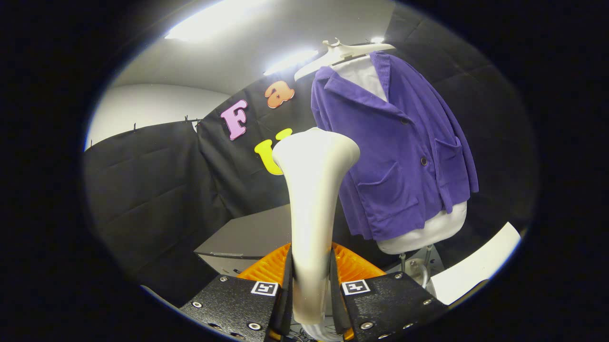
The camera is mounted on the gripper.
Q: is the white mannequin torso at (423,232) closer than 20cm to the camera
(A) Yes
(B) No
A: (B) No
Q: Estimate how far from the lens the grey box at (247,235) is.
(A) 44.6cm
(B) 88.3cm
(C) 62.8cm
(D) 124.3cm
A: (A) 44.6cm
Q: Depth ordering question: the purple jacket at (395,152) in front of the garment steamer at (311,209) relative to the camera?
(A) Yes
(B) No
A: (B) No
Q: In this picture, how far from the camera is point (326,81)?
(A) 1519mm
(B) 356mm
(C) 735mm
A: (B) 356mm
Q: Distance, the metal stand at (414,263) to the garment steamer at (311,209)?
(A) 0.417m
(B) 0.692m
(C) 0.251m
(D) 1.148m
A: (D) 1.148m
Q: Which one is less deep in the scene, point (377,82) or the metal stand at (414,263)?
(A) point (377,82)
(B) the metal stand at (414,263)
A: (A) point (377,82)
